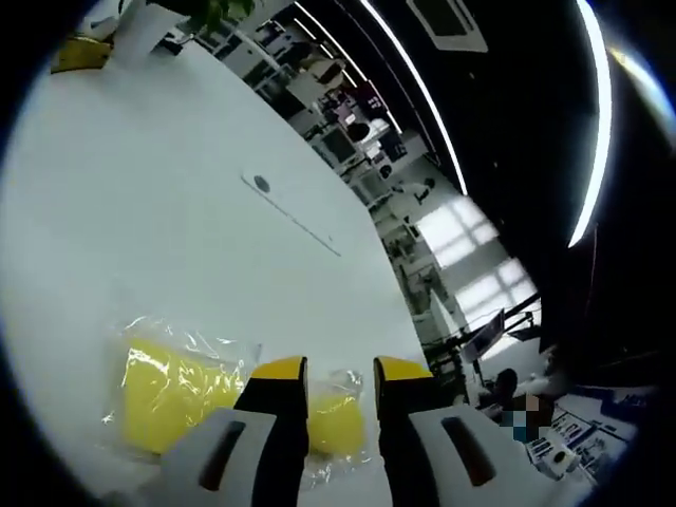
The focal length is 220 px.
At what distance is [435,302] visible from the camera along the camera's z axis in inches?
79.75

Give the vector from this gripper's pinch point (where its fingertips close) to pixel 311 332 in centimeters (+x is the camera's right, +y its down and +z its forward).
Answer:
(-4.0, 5.7, 16.9)

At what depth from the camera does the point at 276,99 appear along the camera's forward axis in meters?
1.97

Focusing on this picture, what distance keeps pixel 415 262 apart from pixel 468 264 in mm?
1258

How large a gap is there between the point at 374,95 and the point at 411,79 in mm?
2229

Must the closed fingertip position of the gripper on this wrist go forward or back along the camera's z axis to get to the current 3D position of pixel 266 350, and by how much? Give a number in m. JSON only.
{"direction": "forward", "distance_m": 0.090}

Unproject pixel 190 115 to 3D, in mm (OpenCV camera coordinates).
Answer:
(-269, -246, 272)

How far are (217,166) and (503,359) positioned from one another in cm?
475.9

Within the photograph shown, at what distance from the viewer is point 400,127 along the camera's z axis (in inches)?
232.36

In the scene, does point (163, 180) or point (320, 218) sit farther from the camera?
point (320, 218)

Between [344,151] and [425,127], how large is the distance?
393.0 cm

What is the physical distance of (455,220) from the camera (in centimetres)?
503.5

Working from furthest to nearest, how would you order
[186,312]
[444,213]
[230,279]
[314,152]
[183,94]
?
[444,213] → [314,152] → [183,94] → [230,279] → [186,312]

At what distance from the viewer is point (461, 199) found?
5178 millimetres

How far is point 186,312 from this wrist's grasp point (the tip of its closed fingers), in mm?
138

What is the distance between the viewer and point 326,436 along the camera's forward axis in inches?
7.25

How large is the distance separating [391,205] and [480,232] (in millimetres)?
2676

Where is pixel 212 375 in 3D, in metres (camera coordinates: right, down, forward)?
(-0.087, 0.082, 0.115)

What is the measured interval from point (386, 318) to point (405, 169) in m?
6.83

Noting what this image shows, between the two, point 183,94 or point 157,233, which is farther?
point 183,94

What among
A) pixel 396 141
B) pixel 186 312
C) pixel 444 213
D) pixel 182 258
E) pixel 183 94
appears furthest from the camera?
pixel 444 213

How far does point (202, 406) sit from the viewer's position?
94mm

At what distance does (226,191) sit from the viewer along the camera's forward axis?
0.29 meters

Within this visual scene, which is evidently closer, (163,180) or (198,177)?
(163,180)

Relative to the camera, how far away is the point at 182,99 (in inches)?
10.26

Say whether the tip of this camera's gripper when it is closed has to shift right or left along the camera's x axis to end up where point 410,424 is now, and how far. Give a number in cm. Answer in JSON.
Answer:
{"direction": "right", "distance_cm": 2.4}

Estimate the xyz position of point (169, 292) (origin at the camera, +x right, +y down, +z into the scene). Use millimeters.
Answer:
(-151, 33, 151)
